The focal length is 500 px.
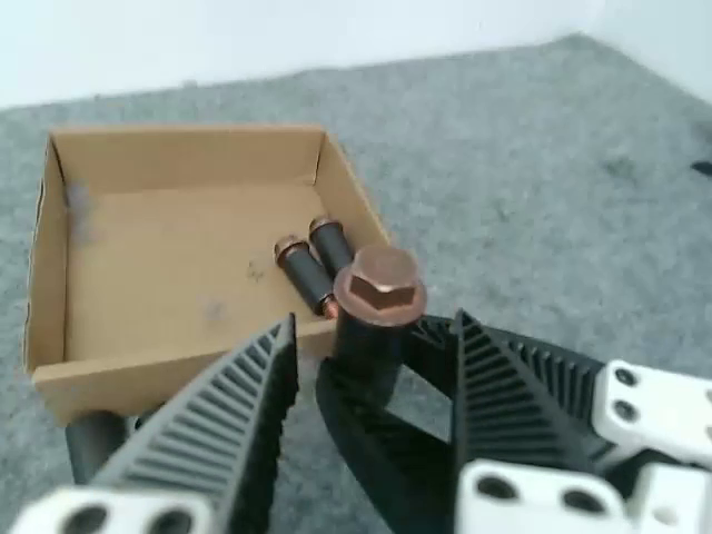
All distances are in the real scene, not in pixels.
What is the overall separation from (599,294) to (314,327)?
207 millimetres

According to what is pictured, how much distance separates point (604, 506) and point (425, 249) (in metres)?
0.274

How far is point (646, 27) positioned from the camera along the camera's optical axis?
595mm

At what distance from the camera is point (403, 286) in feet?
0.378

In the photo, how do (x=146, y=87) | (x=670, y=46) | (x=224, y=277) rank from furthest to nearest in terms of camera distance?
(x=670, y=46), (x=146, y=87), (x=224, y=277)

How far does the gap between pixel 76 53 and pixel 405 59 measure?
30.9 cm

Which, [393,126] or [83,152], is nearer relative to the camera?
[83,152]

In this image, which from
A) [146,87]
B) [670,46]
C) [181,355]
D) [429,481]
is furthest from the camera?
[670,46]

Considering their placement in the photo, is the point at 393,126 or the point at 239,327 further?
the point at 393,126

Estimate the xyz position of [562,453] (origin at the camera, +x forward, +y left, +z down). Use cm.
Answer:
(7.9, -3.3, 2.8)

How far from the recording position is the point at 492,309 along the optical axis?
0.308 metres

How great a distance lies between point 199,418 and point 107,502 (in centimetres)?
2.2

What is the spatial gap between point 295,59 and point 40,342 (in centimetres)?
34.4

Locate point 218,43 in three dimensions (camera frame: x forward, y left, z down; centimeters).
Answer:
(41.6, 11.1, -18.7)

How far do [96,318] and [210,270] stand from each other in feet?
0.210

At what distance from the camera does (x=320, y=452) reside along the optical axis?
22.9 cm

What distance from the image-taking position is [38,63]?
1.179 ft

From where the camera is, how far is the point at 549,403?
0.291ft

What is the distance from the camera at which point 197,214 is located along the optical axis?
12.68 inches

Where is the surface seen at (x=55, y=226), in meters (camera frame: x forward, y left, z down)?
(0.268, 0.158, -0.024)

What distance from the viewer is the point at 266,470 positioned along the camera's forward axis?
98 mm

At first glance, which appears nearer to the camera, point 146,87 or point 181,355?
point 181,355

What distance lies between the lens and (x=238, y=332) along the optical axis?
0.869 ft
